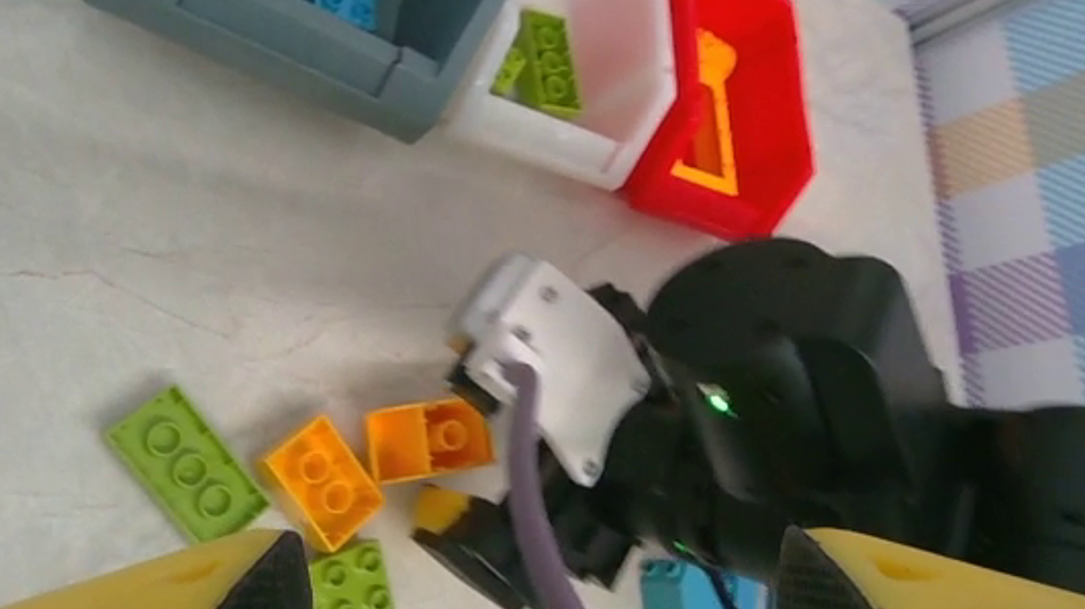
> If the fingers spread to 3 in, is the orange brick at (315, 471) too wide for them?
no
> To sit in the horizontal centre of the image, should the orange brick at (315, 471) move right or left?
right
